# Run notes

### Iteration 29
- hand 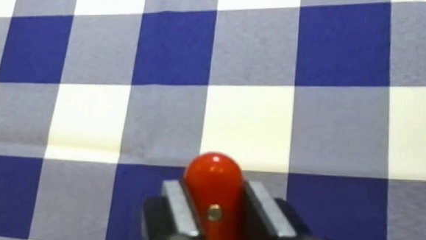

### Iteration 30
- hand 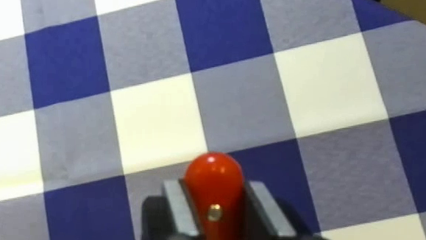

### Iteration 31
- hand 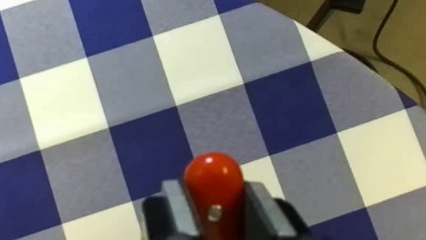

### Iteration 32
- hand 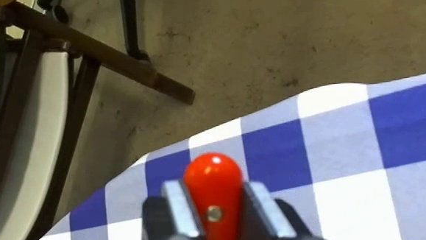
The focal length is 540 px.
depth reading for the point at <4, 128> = 37 inches
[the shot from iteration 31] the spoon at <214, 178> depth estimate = 7 inches
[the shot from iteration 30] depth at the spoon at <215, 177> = 7 inches
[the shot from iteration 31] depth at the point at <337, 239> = 12 inches
